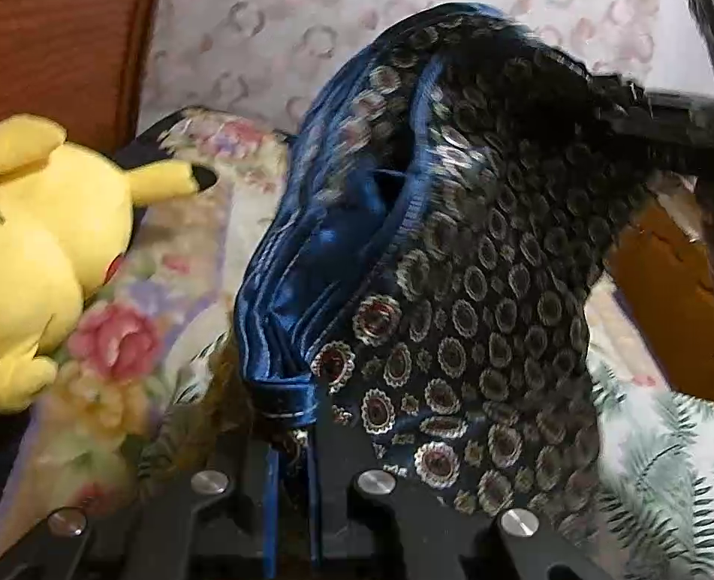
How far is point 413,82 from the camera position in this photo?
0.626ft

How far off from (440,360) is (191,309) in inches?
19.12

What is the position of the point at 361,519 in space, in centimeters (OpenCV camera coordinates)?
(0.2, 4.2, 7.8)

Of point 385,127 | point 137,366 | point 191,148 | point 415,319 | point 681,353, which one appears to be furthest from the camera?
point 681,353

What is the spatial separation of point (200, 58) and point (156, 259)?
1421 millimetres

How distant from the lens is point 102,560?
0.188 feet

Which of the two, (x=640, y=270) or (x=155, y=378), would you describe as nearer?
(x=155, y=378)

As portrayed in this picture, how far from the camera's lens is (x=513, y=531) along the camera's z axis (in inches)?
2.66

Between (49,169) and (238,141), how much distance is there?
732mm

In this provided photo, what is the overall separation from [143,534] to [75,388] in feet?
1.373

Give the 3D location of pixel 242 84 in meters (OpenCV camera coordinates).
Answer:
(-0.453, -0.850, 1.728)

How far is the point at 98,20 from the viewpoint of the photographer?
2.092 ft

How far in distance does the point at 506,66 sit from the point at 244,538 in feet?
0.734

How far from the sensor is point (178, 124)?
1.068 m

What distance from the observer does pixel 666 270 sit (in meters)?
1.603

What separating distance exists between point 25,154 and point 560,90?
1.589ft

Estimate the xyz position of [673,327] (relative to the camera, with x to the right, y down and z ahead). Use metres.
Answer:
(1.255, 0.157, 1.498)

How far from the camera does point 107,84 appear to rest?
0.784 meters

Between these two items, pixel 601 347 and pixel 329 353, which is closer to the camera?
pixel 329 353

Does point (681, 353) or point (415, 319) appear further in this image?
point (681, 353)

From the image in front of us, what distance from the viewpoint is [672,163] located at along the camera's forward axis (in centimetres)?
18.2

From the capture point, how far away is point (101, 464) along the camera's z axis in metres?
0.358

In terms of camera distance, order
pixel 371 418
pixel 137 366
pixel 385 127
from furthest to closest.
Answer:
pixel 137 366
pixel 385 127
pixel 371 418
